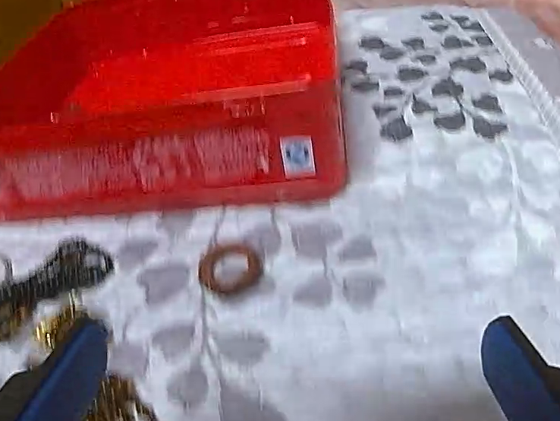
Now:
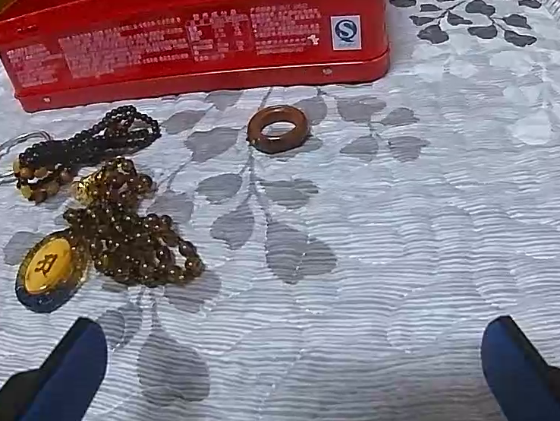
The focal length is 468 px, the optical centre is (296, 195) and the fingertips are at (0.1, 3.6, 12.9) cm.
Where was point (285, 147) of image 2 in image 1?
[238, 289]
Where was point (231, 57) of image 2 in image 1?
[180, 183]
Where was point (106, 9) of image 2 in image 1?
[54, 132]
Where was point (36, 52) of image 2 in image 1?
out of view
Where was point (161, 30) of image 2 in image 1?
[108, 155]
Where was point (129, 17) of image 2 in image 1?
[77, 141]
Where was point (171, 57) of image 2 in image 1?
[119, 182]
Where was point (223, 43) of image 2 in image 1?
[171, 170]
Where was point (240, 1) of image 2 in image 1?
[185, 128]
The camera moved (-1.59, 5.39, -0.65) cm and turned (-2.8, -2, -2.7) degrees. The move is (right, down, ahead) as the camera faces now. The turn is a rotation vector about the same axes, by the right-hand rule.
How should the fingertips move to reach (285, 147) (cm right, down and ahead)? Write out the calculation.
In image 1: (238, 289)
Lens distortion: small
With the camera's turn undone = (238, 289) rotated by (2.8, 2, 2.7) degrees = (251, 263)
Parallax in y = 263 − 147 = 116 px
Pixels from centre = 263 − 195 = 68 px
Depth = (focal length × move down − pixels from centre × move ahead) ÷ parallax = (468 × 5.39 − 68 × (-0.65)) ÷ 116 = (2522.52 − (-44.2)) ÷ 116 = 2566.72 ÷ 116 = 22.1 cm
Right of the camera = (x − centre x) × depth ÷ focal length = (285 − 296) × 22.1 ÷ 468 = -0.5 cm
Down from the camera = (y − centre y) × depth ÷ focal length = (147 − 195) × 22.1 ÷ 468 = -2.3 cm
Offset = (right, down, depth) − fingertips = (-0.5, -2.3, 22.1) − (0.1, 3.6, 12.9) = (-0.6, -5.9, 9.2) cm
Between the fingers? no
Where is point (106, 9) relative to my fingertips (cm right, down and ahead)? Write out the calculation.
In image 1: (54, 132)
Lens distortion: too large to triangulate
Depth ≈ 22.4 cm
Right of the camera ≈ -10.3 cm
Down from the camera ≈ -10.1 cm
Offset = (right, down, depth) − fingertips = (-10.3, -10.1, 22.4) − (0.1, 3.6, 12.9) = (-10.4, -13.7, 9.5) cm
Between the fingers? no
